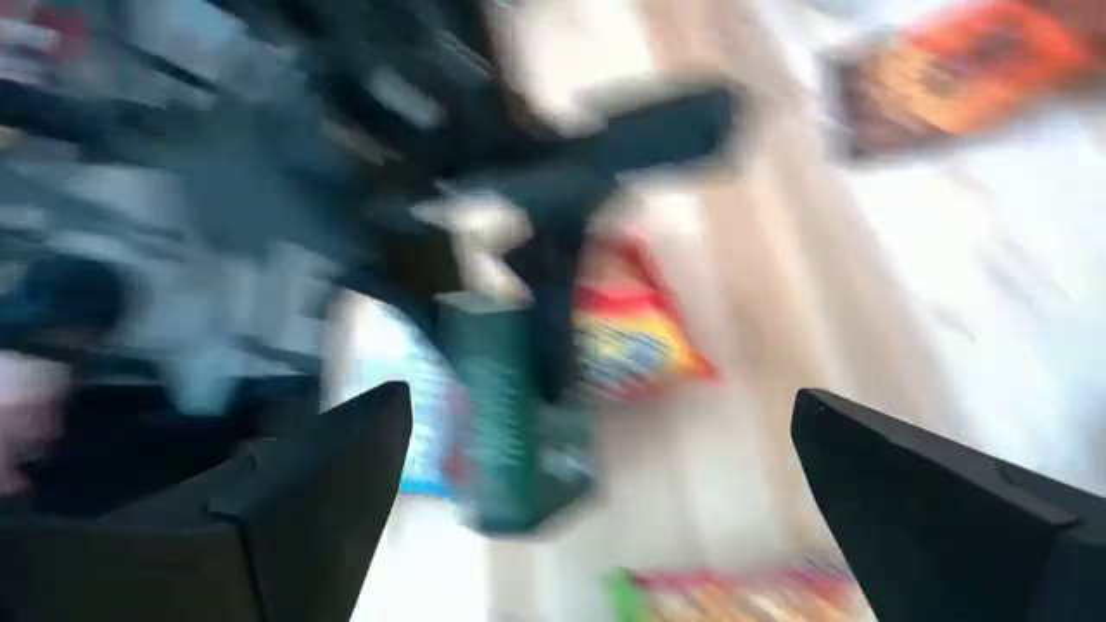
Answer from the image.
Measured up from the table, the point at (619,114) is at 0.194 m.
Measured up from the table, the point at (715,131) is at 0.187 m.
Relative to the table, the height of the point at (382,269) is 0.178 m.
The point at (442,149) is 0.197 m above the table.
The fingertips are 0.191 m off the table.
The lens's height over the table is 0.288 m.
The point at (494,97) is 0.195 m above the table.
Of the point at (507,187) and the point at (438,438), the point at (507,187) is higher.
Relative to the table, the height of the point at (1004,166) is 0.000 m.
